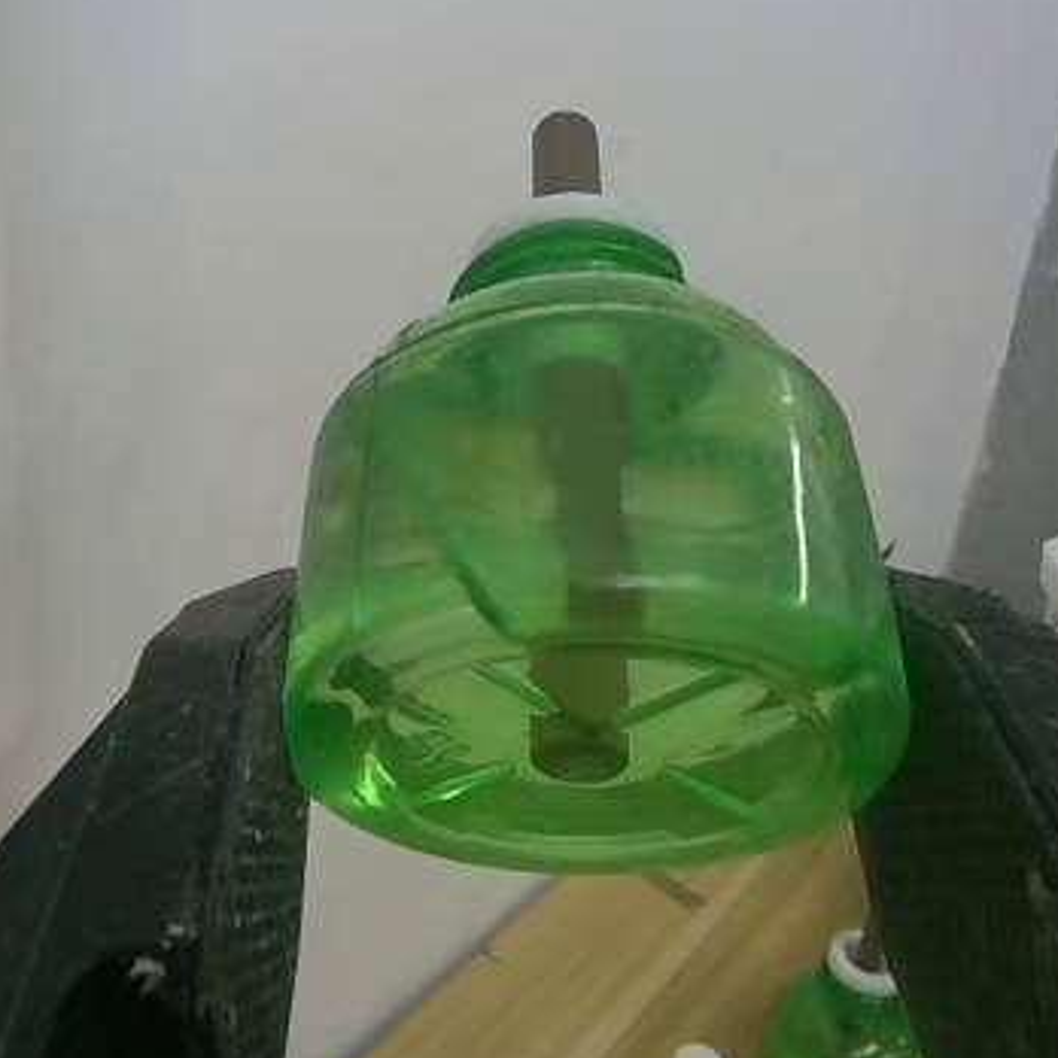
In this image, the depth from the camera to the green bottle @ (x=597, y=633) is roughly 70 mm.
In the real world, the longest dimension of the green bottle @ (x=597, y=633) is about 55 mm.
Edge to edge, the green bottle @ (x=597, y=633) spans 39 mm.
